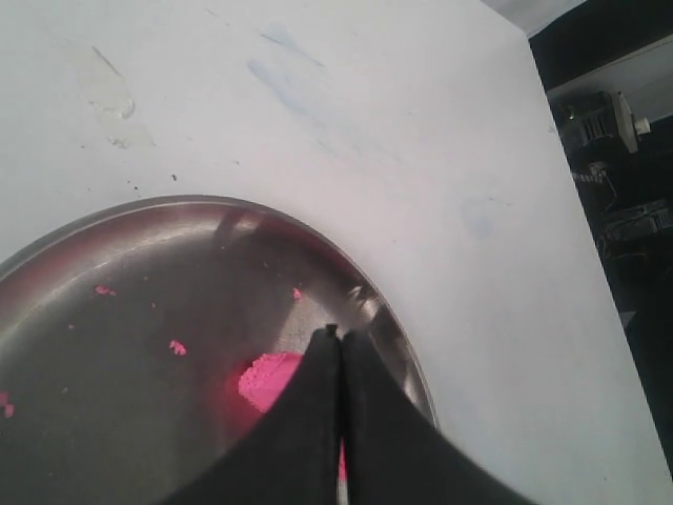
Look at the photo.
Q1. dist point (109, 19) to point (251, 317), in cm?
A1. 15.6

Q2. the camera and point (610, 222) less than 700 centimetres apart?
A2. Yep.

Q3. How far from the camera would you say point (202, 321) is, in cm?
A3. 22.7

